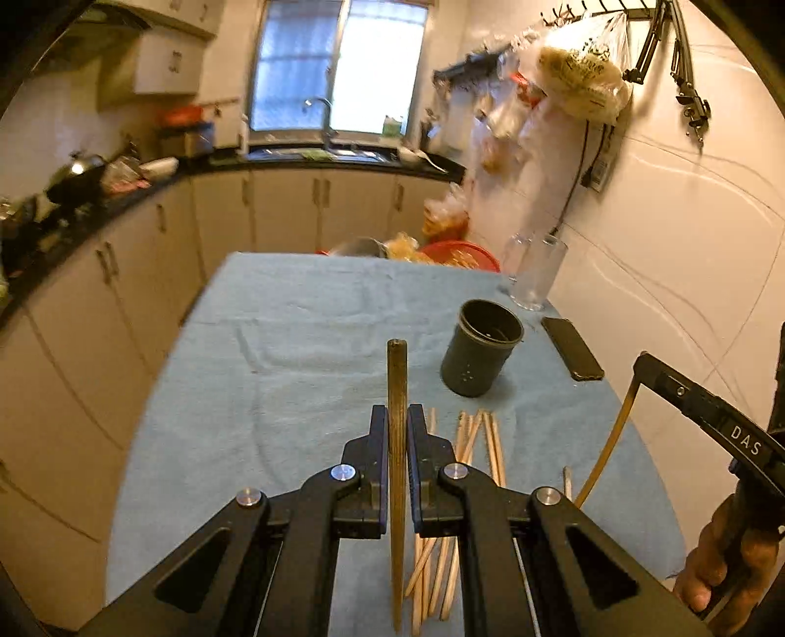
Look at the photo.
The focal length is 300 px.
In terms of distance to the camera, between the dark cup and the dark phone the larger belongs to the dark phone.
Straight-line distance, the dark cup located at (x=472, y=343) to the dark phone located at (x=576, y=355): 28.6 centimeters.
